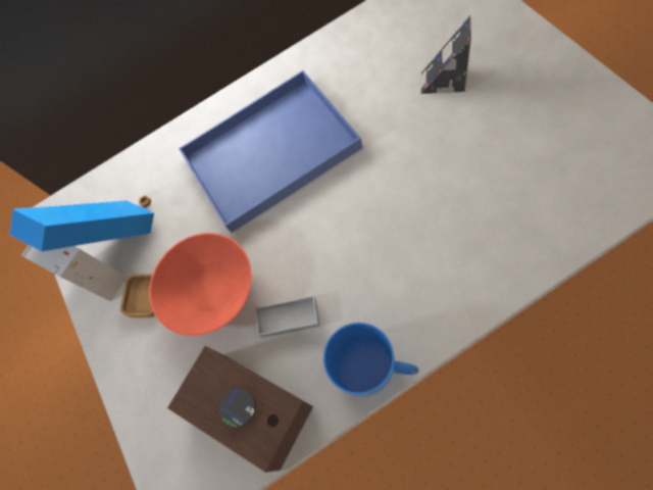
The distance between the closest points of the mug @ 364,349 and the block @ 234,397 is 4.7 centimetres.
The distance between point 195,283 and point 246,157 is 25.5 centimetres.
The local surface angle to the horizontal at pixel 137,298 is 0 degrees.
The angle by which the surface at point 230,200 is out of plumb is 90 degrees.
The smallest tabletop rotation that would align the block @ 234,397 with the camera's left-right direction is 29 degrees.
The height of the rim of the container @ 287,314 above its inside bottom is 1.8 centimetres.
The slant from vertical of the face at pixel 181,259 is 36 degrees.
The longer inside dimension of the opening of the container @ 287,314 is 9.3 centimetres.
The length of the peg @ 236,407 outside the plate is 0.7 centimetres.
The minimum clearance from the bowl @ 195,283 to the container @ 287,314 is 1.9 centimetres.
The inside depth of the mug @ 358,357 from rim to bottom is 7.7 centimetres.
